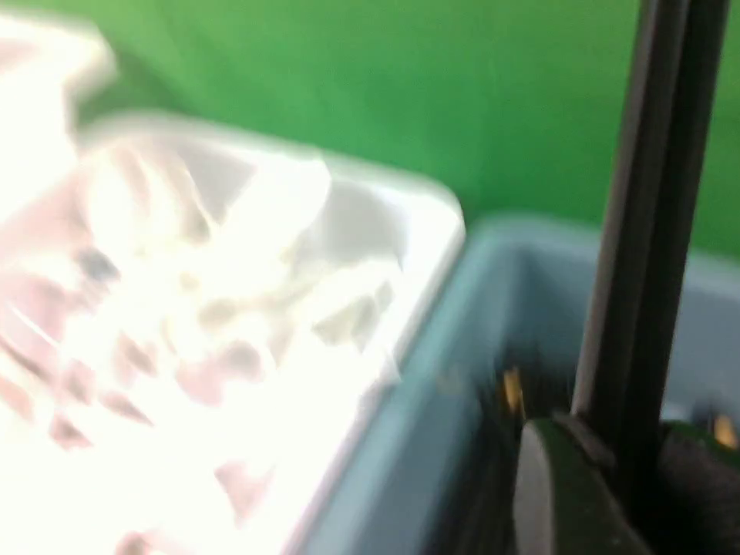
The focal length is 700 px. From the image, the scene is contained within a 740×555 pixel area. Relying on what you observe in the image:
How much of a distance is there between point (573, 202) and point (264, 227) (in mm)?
165

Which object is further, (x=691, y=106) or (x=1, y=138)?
(x=1, y=138)

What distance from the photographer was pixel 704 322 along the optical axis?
0.35 meters

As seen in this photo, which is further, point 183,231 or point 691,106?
point 183,231

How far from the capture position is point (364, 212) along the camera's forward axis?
388mm

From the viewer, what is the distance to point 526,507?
0.09m

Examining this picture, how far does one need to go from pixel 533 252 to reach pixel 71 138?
0.896 ft

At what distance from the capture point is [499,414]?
37.0cm

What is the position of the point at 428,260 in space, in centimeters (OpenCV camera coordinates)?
(3.0, -0.8, 35.6)

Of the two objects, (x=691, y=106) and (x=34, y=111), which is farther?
(x=34, y=111)

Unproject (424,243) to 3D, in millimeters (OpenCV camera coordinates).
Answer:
(30, -19, 381)

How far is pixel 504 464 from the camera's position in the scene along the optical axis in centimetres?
34.6

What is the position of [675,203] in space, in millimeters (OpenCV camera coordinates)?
(45, -11, 105)

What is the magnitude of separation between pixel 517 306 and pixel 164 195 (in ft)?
0.71

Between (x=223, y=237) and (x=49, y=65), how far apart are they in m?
0.14

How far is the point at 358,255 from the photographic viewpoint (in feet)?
1.28

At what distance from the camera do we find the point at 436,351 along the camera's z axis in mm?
312

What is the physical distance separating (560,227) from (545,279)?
0.03 metres

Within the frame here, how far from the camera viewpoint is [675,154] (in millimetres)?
103

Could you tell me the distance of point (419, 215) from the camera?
1.275ft

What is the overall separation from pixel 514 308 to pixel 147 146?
0.778ft
